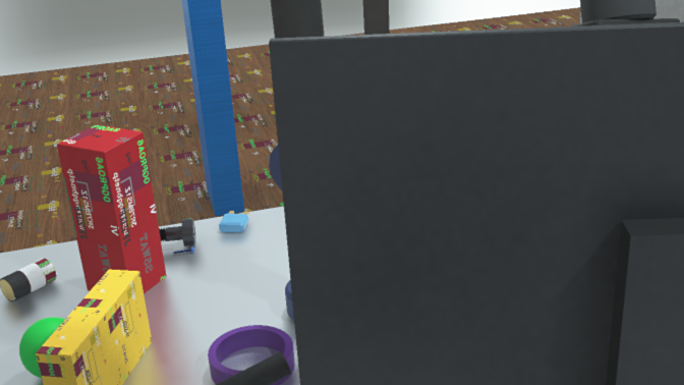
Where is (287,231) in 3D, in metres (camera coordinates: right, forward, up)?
(-0.040, 0.634, -0.029)

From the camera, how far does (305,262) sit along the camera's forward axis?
2.116 ft

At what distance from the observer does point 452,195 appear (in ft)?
2.026

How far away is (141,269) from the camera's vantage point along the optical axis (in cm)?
109.3

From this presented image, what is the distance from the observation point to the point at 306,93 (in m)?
0.589

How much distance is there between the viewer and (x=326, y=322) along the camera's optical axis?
0.667 m

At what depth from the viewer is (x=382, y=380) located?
0.689m

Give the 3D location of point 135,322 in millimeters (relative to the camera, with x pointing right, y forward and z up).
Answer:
(-228, 962, -144)

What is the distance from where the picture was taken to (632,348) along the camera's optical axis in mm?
638

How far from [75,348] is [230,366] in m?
0.183

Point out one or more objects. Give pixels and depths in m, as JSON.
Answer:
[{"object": "bolt", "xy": [180, 232], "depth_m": 1.201}, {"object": "box", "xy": [96, 348], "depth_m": 0.875}, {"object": "battery", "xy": [27, 279], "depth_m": 1.104}]

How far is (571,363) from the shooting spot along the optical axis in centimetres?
67.7
